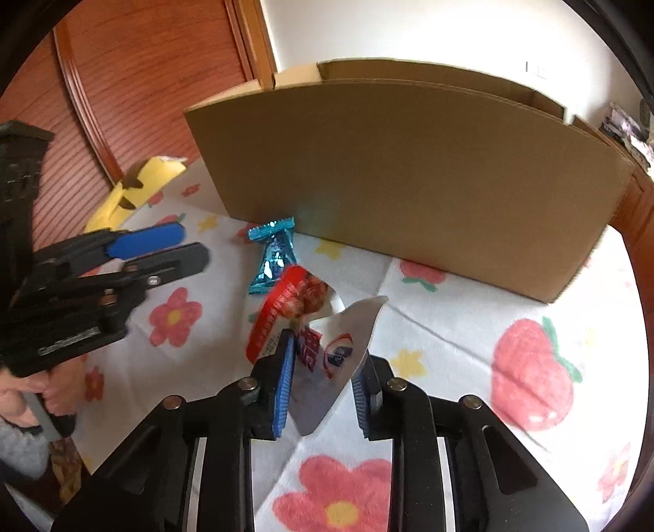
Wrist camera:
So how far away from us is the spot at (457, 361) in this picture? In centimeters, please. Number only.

12.3

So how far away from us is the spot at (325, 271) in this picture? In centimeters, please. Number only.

18.1

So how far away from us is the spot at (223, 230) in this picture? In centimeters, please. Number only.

23.4

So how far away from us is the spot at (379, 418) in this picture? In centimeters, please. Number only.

6.9

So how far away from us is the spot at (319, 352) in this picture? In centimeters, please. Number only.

10.1

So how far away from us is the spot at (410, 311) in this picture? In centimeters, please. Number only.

15.0

